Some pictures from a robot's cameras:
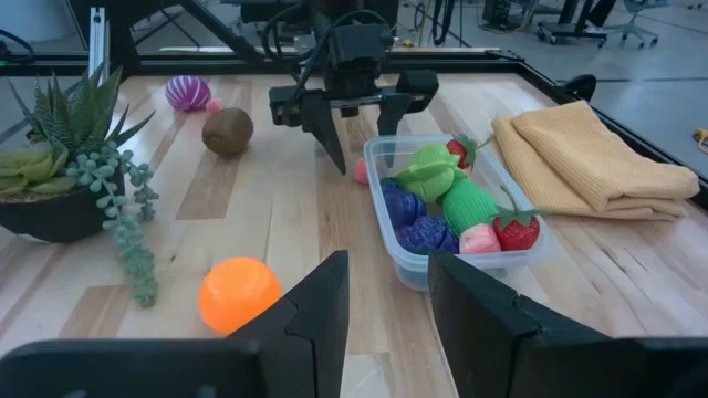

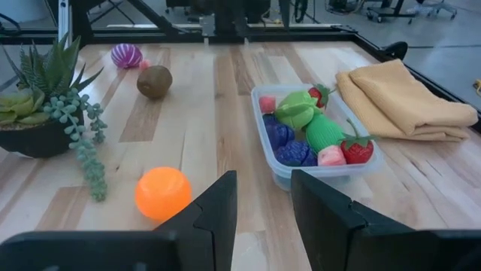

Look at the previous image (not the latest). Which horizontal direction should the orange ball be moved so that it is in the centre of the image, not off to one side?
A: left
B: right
B

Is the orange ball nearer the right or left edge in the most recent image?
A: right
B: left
B

